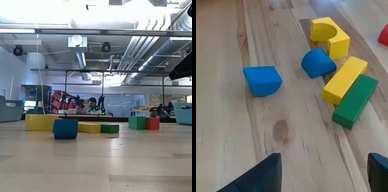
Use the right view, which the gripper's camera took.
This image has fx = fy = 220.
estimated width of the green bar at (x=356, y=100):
1.0 inches
